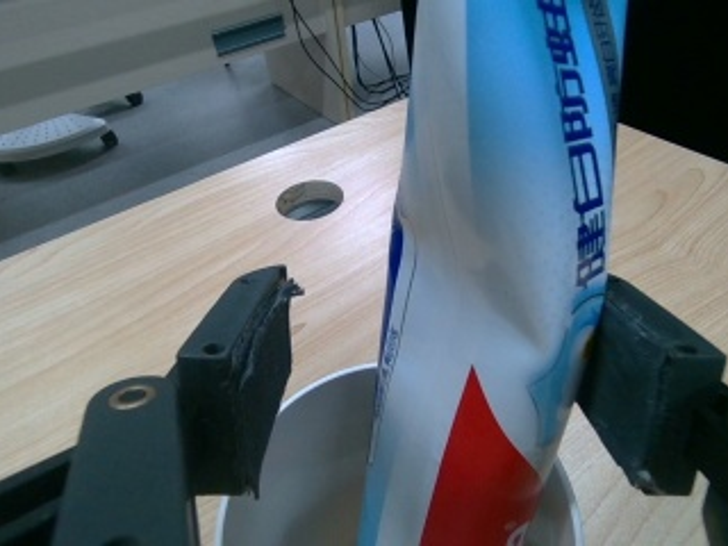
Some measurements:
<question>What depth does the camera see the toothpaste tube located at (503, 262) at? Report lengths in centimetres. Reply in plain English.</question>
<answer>Roughly 6.9 cm from the viewpoint.</answer>
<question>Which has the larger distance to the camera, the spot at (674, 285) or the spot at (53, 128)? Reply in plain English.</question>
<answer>The spot at (53, 128), I'd say.</answer>
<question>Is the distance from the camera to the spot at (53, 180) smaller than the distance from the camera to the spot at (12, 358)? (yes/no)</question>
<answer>No.</answer>
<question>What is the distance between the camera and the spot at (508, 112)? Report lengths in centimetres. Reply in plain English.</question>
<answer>The camera is 6.4 cm from the spot at (508, 112).</answer>
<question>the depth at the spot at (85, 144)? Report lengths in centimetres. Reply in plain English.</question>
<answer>Its depth is about 178.0 cm.</answer>
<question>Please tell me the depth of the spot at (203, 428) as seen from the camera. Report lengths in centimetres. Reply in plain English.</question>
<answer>Maybe 7.3 cm.</answer>
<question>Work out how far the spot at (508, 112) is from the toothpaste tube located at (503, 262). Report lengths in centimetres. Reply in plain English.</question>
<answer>They're about 2.0 cm apart.</answer>
